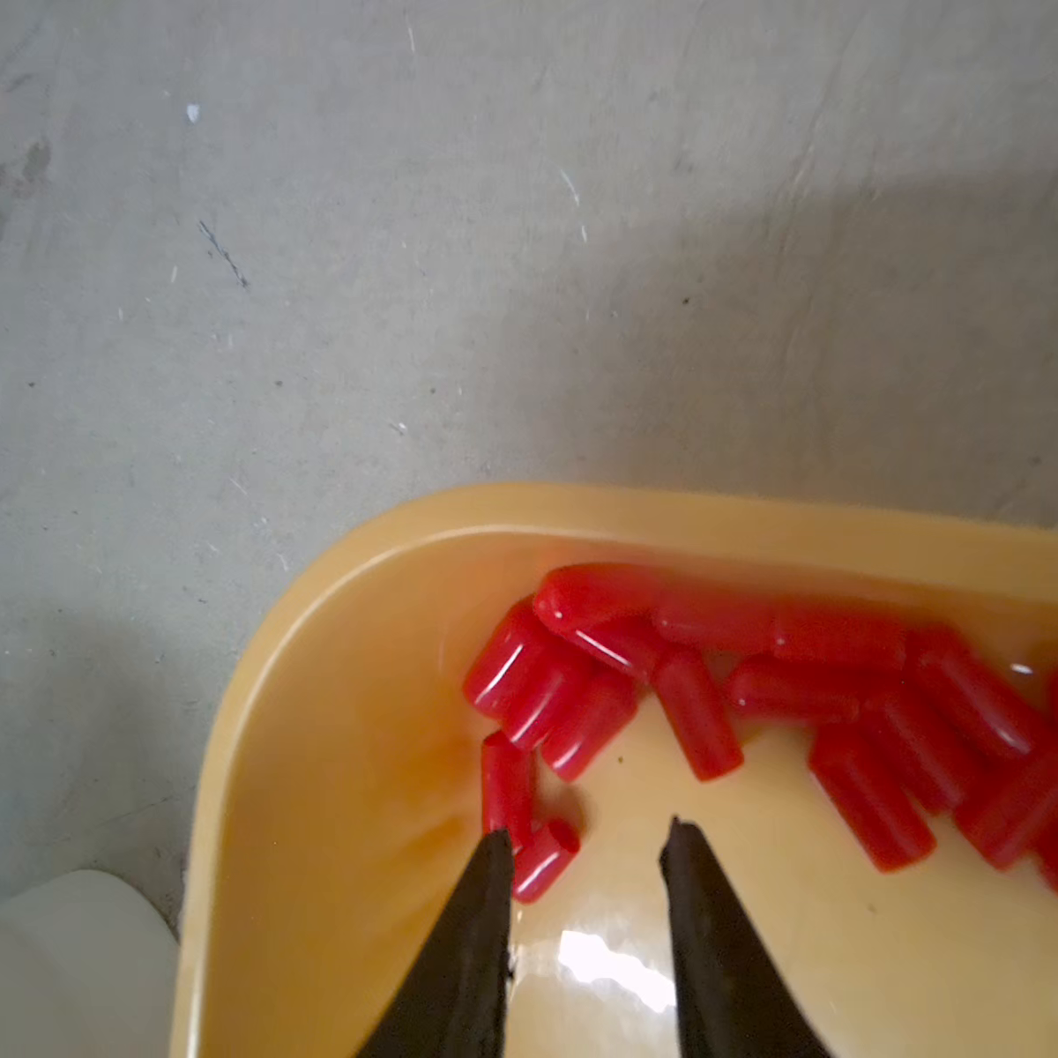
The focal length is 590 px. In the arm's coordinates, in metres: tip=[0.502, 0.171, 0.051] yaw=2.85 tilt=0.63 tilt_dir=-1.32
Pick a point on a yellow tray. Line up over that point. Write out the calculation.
Yellow tray: pixel (927, 960)
Spot straight below the gripper: (643, 796)
Gap right in the picture ≈ 0.052 m
Gap up in the picture ≈ -0.021 m
Picture right, in the arm's axes = (cos(yaw), sin(yaw)) = (cos(2.85), sin(2.85)) = (-0.958, 0.287)
Picture up, in the arm's axes = (-sin(yaw), cos(yaw)) = (-0.287, -0.958)
Move = gap right * picture right + gap up * picture up = 0.052 * (-0.958, 0.287) + (-0.021) * (-0.287, -0.958) = (-0.044, 0.035) m
Target = tip + move = (0.502, 0.171) + (-0.044, 0.035) = (0.458, 0.206) m
Distance to move = sqrt((-0.044)^2 + 0.035^2) = 0.056 m
Lined up to begin with (within 0.02 m)? 0.056 >= 0.02, so no
